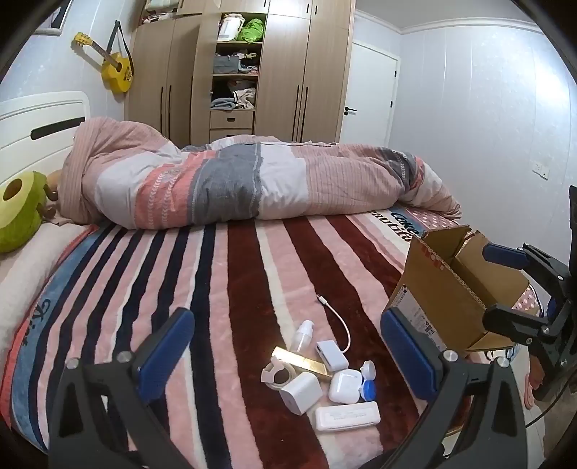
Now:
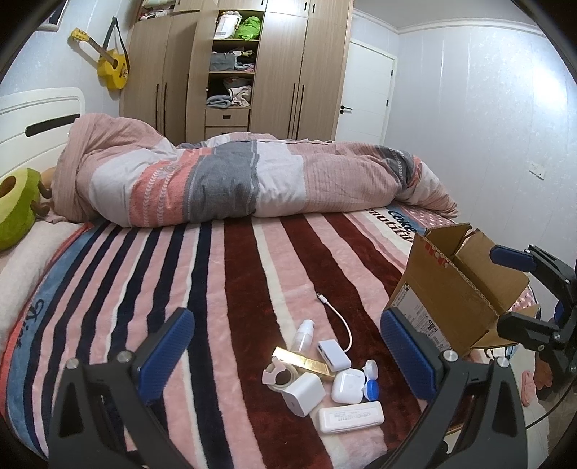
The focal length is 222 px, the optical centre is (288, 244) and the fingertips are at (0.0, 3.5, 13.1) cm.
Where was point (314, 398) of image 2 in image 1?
[311, 397]
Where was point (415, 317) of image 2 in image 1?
[413, 319]
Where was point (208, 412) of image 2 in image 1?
[208, 409]
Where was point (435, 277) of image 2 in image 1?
[431, 279]
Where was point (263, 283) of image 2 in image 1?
[264, 285]
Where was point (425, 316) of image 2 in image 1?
[422, 318]
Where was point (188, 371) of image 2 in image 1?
[190, 369]
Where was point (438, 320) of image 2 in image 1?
[434, 321]
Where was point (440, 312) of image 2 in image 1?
[436, 314]
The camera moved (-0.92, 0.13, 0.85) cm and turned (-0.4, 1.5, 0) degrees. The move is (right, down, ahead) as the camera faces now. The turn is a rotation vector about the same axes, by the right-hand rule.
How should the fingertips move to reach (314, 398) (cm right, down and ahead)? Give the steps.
Match in image 1: (311, 397)
Lens distortion: too large to triangulate
Depth ≈ 21.5 cm
Right of the camera ≈ 3.1 cm
Down from the camera ≈ 18.2 cm
From the fingertips = (right, down, depth) - fingertips = (3.1, 18.2, 21.5) - (0.0, 3.5, 13.1) = (3.1, 14.7, 8.4) cm
Would the fingertips close on that exact spot? no
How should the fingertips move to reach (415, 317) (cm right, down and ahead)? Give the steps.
Match in image 1: (413, 319)
Lens distortion: too large to triangulate
Depth ≈ 26.4 cm
Right of the camera ≈ 18.1 cm
Down from the camera ≈ 10.4 cm
From the fingertips = (right, down, depth) - fingertips = (18.1, 10.4, 26.4) - (0.0, 3.5, 13.1) = (18.1, 6.9, 13.3) cm
Would the fingertips close on that exact spot? no
